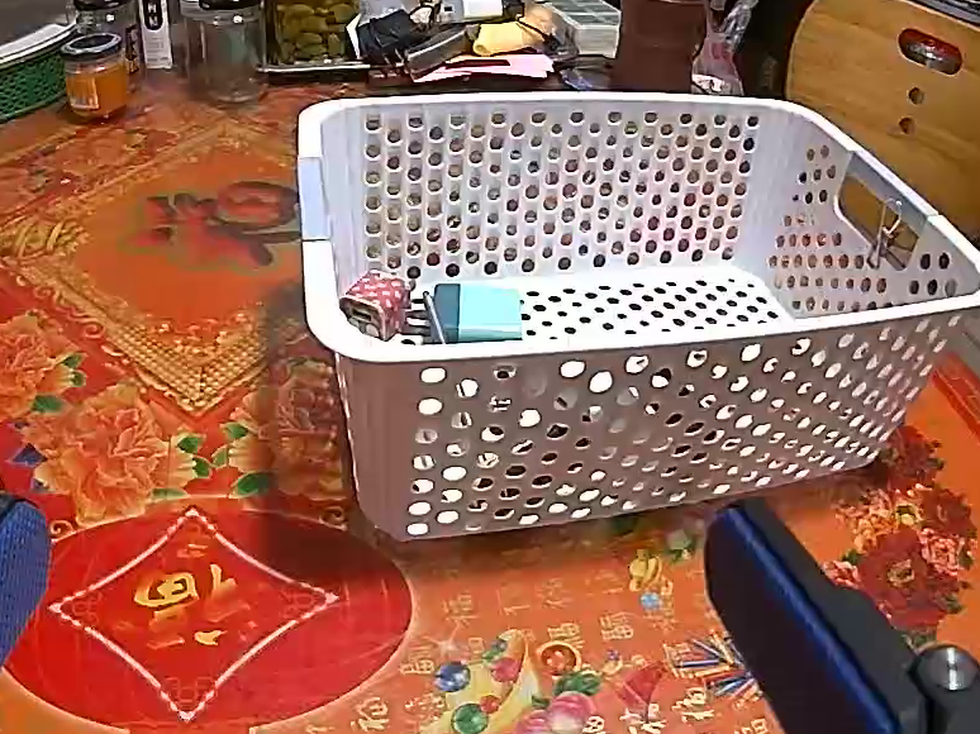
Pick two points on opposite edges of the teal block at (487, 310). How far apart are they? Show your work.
Real size ≈ 5.1 cm
Opposite edges: (427, 313), (521, 309)
Size in the image = √((521 − 427)² + (313 − 309)²) = 94 px
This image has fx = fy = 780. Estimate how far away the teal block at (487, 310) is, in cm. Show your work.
Depth = focal length × real size ÷ size in the image = 780 × 5.1 ÷ 94 = 42.3 cm
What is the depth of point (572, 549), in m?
0.333
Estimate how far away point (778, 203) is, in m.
0.459
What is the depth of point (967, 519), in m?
0.320
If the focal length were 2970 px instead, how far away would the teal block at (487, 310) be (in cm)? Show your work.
Depth = focal length × real size ÷ size in the image = 2970 × 5.1 ÷ 94 = 161.1 cm
